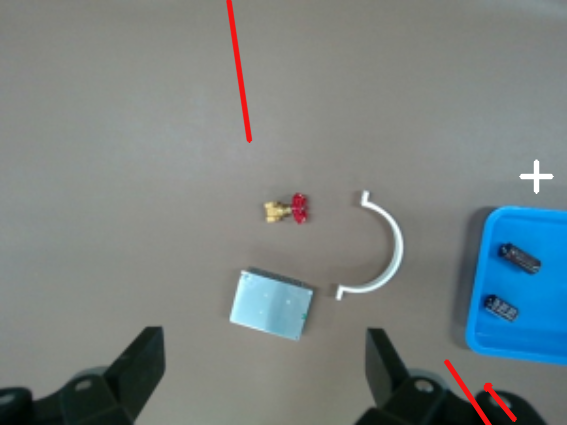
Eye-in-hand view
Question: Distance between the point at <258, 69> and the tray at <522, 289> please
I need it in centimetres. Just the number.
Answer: 60.4

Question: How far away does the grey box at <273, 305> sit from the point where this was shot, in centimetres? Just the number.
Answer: 60.7

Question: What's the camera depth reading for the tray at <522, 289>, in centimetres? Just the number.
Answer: 60.2

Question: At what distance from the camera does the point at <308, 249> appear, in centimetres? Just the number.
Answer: 62.7

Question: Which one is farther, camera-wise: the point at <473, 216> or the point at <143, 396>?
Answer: point at <473, 216>

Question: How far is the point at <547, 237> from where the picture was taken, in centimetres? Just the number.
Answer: 58.8

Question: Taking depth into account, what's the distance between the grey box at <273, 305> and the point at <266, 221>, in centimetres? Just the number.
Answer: 14.9

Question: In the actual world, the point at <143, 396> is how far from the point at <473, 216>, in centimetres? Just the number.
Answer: 60.8

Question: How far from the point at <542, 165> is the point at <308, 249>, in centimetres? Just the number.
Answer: 42.5

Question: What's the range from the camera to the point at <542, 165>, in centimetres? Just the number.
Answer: 57.9

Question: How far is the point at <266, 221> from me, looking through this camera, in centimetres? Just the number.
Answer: 62.7

